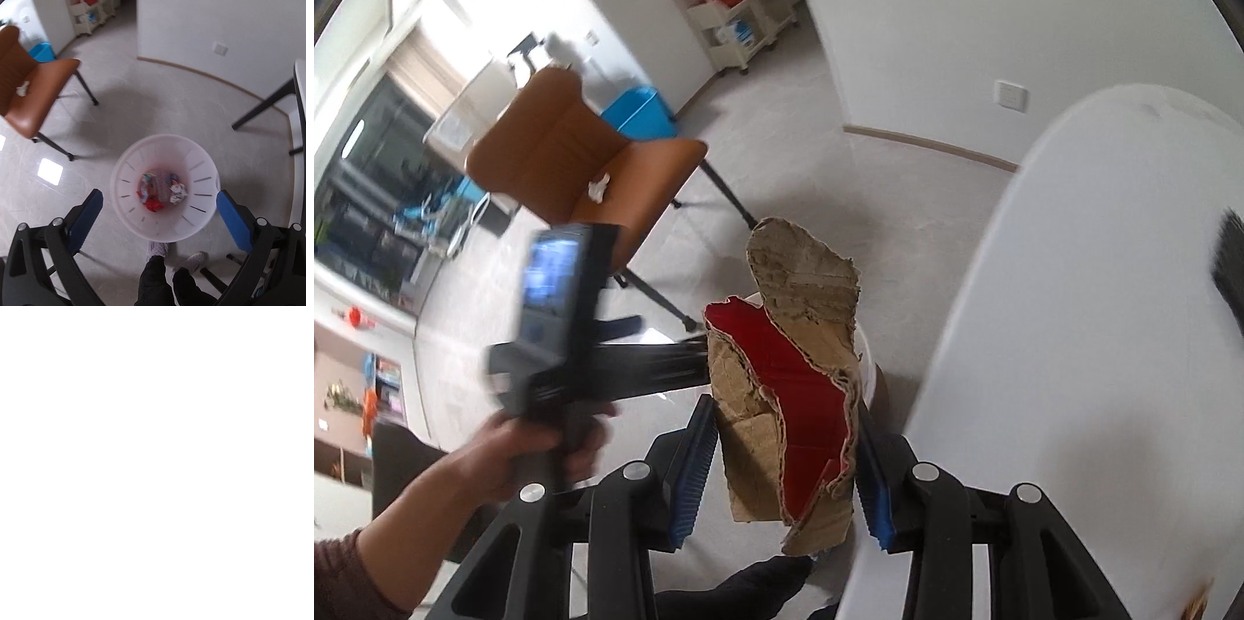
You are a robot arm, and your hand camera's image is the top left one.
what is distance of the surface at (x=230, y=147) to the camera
It's roughly 92.7 centimetres from the lens.
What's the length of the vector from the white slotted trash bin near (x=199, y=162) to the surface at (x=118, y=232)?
Somewhere around 68.2 centimetres.
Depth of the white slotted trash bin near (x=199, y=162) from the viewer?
The white slotted trash bin near (x=199, y=162) sits about 38.3 centimetres away.
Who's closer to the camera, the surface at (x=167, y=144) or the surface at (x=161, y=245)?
The surface at (x=167, y=144), it seems.
